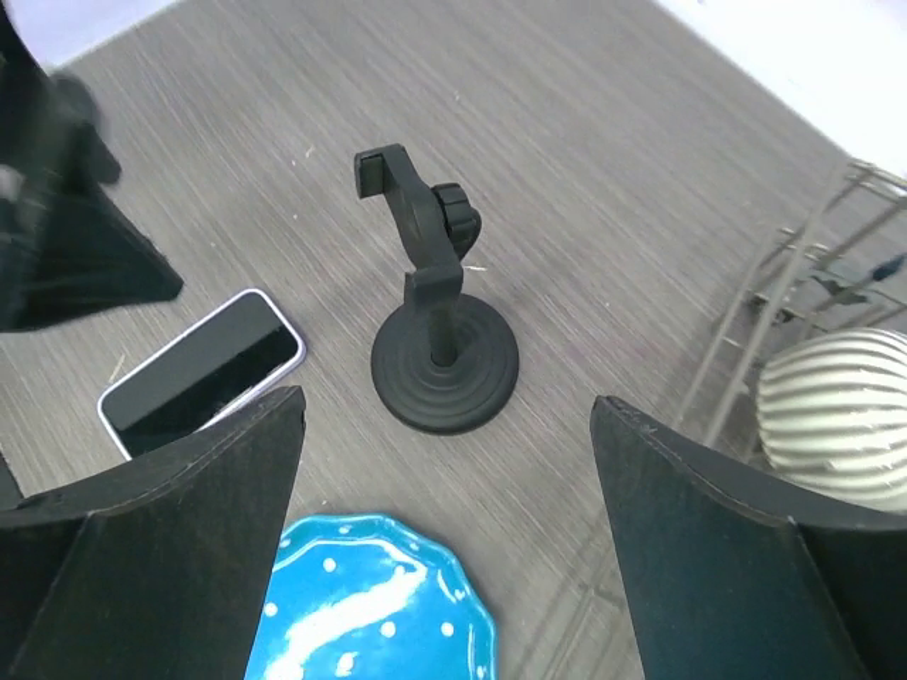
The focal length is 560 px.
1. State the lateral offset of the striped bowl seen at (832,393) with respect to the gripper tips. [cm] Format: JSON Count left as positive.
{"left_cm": -19.8}
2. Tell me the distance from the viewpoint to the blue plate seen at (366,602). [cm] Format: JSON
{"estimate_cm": 36.5}
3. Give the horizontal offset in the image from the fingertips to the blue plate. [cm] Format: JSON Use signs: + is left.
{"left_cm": 5.6}
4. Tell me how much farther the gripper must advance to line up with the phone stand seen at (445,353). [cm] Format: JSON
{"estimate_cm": 15.7}
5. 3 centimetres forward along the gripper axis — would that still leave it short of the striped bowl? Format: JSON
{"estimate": true}
